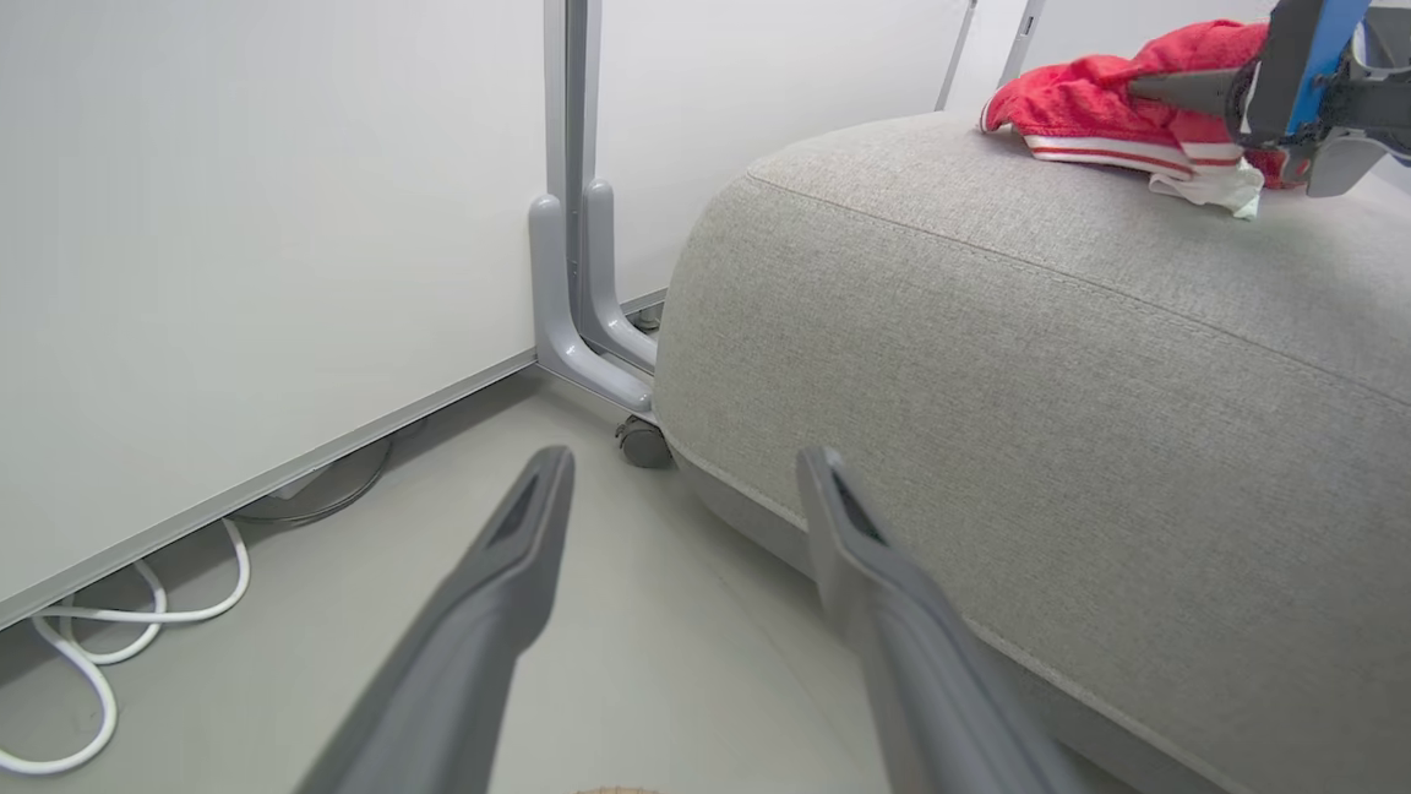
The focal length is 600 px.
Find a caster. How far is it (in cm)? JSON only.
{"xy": [642, 441], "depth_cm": 63.9}
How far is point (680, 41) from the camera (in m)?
0.64
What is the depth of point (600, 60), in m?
0.57
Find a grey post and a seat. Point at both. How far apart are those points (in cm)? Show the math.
Grey post: at (561, 241), depth ≈ 61.1 cm
Seat: at (1088, 406), depth ≈ 28.7 cm
Difference across the image ≈ 37.9 cm
Depth difference = 61.1 − 28.7 = 32.4 cm
Straight-line distance = √(difference across the image² + depth difference²) = √(37.9² + 32.4²) = 49.9 cm
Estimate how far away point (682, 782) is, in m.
0.40
